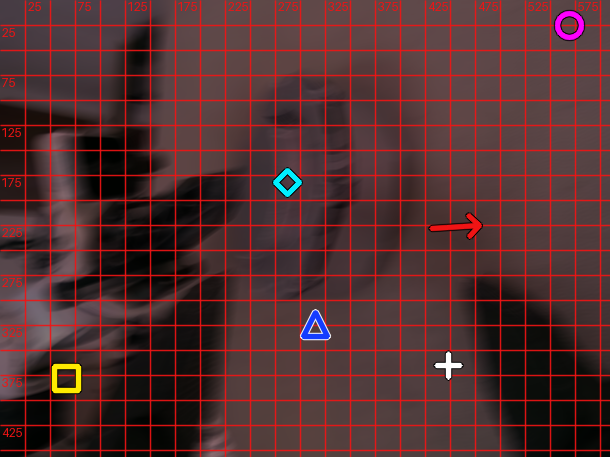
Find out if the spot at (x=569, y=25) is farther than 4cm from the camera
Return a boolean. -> True
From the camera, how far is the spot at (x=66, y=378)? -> Close to 27.9cm.
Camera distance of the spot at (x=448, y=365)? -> 11.3cm or so.
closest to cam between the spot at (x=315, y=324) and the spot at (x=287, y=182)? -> Looks like the spot at (x=287, y=182).
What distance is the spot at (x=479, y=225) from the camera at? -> 10.8cm or so.
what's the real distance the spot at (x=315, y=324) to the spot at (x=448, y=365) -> Roughly 7.0cm in a straight line.
